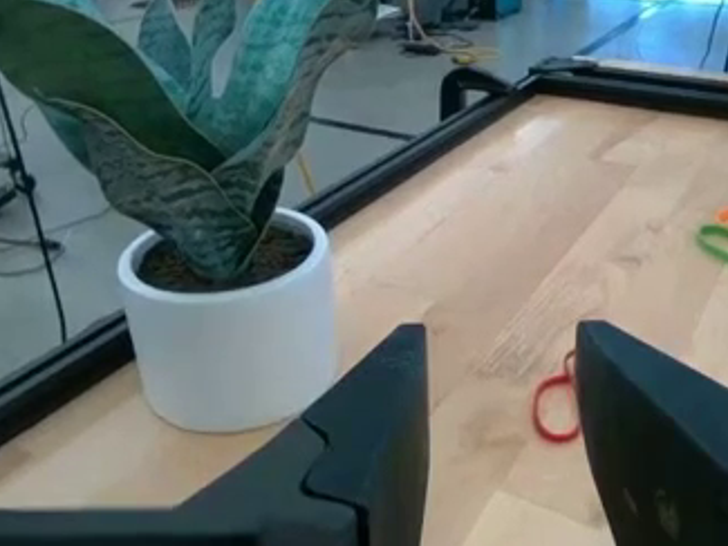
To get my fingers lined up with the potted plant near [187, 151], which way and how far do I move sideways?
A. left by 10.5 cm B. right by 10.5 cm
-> A. left by 10.5 cm
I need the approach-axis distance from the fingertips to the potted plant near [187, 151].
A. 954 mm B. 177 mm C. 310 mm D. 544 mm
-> B. 177 mm
